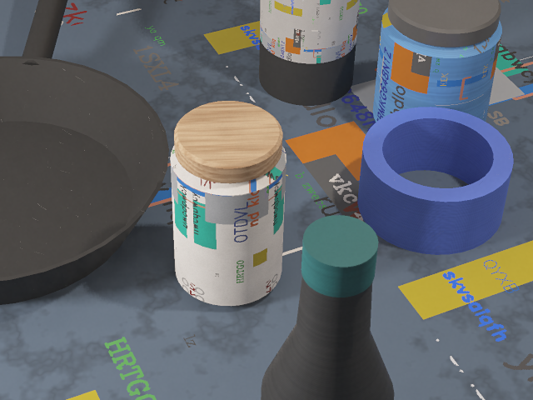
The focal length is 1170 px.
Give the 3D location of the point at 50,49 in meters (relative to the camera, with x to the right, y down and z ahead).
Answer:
(-0.165, -0.115, 0.893)

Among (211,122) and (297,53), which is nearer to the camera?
(211,122)

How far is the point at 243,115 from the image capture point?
2.320ft

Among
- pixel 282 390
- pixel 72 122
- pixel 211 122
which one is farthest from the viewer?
pixel 72 122

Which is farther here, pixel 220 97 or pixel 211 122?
pixel 220 97

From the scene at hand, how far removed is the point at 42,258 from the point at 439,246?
0.871 ft

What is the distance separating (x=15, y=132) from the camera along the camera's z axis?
87.6cm

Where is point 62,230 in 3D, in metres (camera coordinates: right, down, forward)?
(-0.139, 0.021, 0.797)

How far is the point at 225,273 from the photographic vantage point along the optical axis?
28.55 inches

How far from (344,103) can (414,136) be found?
0.10m

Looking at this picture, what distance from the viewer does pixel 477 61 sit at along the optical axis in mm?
822

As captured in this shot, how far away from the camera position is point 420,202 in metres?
0.76

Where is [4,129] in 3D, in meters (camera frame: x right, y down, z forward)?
(-0.197, -0.053, 0.878)

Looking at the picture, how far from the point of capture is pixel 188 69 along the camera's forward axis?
0.95 meters

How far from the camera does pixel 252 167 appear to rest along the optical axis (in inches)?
26.64

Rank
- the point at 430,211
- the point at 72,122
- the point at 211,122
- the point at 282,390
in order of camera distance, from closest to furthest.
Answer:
the point at 282,390 < the point at 211,122 < the point at 430,211 < the point at 72,122

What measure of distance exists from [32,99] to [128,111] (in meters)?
0.09

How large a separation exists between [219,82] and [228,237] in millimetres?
260

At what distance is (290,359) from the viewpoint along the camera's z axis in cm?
50.1

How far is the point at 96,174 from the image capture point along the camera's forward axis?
84.1cm

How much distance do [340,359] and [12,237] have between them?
1.204 feet

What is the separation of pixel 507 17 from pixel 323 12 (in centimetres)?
23.1
